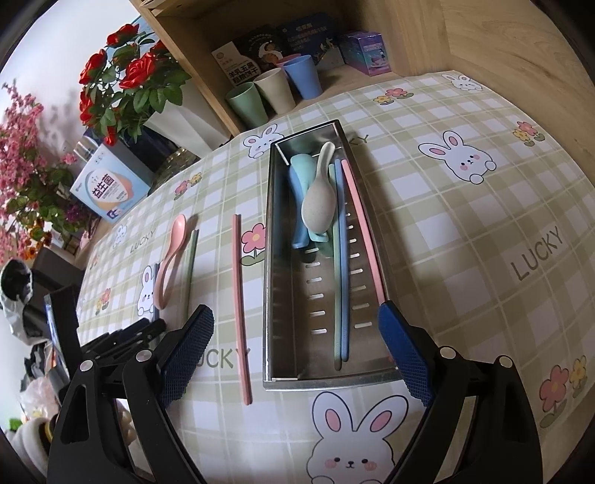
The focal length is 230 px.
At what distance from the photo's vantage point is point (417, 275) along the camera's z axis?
171mm

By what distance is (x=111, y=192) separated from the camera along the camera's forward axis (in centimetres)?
57.0

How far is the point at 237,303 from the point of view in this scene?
0.757ft

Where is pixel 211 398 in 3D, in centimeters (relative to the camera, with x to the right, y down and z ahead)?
(-8.3, 15.2, 18.5)

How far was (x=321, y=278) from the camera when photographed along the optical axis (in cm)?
20.8

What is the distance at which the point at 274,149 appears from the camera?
11.03 inches

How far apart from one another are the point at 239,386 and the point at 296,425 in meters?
0.07

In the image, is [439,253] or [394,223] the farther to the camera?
[394,223]

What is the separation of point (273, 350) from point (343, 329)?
0.06m

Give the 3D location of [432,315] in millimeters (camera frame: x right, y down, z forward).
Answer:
(109, 53, 151)

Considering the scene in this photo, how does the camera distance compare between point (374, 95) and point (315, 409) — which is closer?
point (315, 409)

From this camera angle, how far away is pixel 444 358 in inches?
2.52

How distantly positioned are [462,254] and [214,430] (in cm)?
28.6

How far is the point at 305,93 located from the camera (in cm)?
45.9

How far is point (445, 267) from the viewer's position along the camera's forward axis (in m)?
0.16

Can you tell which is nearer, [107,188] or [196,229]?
[196,229]

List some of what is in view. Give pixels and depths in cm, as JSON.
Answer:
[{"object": "blue spoon", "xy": [296, 186], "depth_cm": 25.9}, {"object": "beige spoon", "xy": [316, 201], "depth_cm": 21.0}, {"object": "metal tray", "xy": [272, 238], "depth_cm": 20.2}]
